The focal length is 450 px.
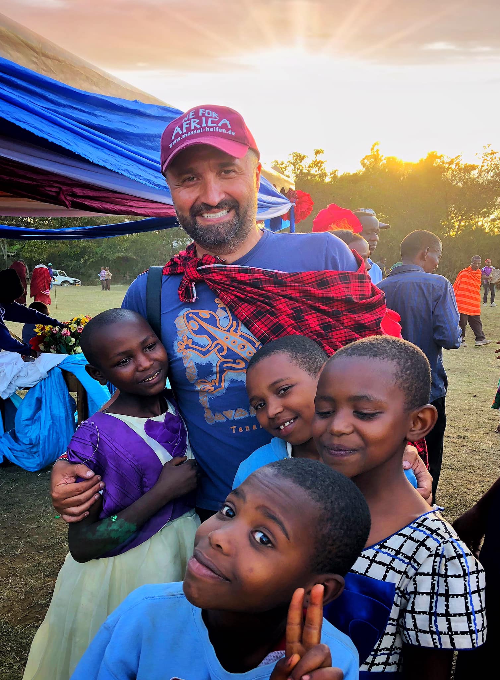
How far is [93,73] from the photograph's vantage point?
307cm

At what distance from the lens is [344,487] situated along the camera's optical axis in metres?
0.86

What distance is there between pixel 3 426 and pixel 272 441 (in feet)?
12.6

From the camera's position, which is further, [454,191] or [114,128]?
[454,191]

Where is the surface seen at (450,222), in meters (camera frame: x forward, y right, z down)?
(26.53, 11.72, -6.89)

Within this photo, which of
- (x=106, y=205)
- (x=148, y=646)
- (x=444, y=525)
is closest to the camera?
(x=148, y=646)

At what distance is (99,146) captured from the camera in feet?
8.90

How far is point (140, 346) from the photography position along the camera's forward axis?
1577 mm

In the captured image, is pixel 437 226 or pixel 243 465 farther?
pixel 437 226

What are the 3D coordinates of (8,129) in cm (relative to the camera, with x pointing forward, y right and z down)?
(225, -120, -104)

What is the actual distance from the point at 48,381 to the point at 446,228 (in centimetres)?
2712

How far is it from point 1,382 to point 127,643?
151 inches

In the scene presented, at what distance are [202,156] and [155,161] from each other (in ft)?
5.94

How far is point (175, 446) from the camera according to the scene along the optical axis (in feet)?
5.35

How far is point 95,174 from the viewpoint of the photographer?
9.36ft

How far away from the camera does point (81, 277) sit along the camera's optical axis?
30.8 m

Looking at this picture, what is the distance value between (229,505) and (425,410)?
58 cm

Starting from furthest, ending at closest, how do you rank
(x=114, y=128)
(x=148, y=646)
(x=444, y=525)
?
1. (x=114, y=128)
2. (x=444, y=525)
3. (x=148, y=646)

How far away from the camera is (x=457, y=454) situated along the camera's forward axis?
453 cm

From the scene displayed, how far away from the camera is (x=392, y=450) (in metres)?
1.12

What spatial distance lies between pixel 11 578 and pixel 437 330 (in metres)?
3.37

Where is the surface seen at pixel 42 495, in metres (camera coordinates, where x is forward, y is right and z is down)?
(3.86, -1.77, 1.32)

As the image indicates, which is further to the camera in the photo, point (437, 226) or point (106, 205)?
point (437, 226)
